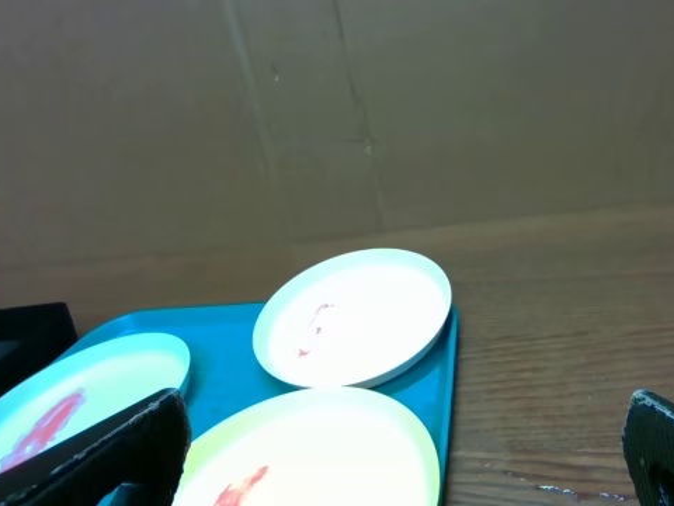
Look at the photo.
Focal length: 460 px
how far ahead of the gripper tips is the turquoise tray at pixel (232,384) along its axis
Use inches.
The turquoise tray at pixel (232,384): 9.6 in.
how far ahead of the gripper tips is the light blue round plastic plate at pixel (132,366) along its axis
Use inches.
The light blue round plastic plate at pixel (132,366): 11.2 in.
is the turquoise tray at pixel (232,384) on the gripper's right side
nope
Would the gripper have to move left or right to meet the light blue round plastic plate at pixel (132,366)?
Left, as far as I can tell.
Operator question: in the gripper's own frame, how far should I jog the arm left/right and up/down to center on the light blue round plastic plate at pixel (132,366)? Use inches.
The alignment correction needed for the light blue round plastic plate at pixel (132,366) in the end effector's frame is 10.6 in left and 8.5 in down.
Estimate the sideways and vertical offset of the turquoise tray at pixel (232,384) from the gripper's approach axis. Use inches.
In the gripper's frame, pointing the fingers straight at the turquoise tray at pixel (232,384) calls for a shift of 6.1 in left and 8.0 in down.
